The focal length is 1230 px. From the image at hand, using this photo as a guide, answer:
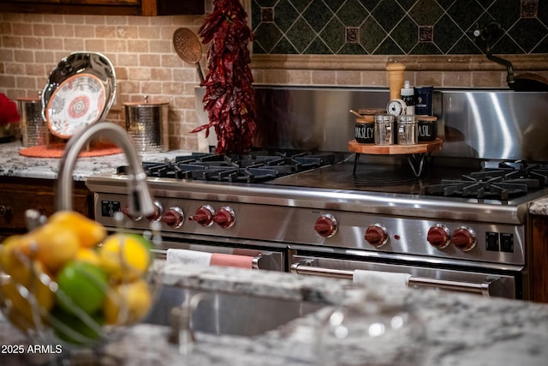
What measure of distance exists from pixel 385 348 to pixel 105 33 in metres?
4.60

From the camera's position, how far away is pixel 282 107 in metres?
5.61

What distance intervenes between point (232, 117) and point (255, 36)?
53cm

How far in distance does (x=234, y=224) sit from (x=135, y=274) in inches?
105

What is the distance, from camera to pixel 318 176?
192 inches

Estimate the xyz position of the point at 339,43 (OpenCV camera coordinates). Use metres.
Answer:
(0.29, -0.62, 5.47)

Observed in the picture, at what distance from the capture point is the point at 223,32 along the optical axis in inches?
209

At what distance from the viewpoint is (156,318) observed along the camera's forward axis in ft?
9.48

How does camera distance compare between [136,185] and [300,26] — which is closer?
[136,185]

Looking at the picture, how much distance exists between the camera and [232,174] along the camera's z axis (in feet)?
15.6

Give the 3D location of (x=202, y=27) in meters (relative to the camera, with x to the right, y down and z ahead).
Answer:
(-0.32, -0.69, 5.41)

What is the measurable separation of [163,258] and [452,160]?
4.28 ft

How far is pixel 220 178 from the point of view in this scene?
4741 mm

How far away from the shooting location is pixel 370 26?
536 cm

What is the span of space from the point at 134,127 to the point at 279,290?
3.52 meters

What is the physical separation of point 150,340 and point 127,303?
0.24 m

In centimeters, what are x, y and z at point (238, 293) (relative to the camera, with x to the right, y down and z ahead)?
(-7, 23, 251)

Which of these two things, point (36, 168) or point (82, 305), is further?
point (36, 168)

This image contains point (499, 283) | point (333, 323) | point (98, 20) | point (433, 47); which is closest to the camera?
point (333, 323)

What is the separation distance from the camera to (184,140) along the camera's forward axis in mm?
6078

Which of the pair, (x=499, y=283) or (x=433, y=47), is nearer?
(x=499, y=283)

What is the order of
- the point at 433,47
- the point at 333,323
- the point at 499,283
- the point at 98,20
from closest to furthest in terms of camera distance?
the point at 333,323, the point at 499,283, the point at 433,47, the point at 98,20

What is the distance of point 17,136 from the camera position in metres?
6.60
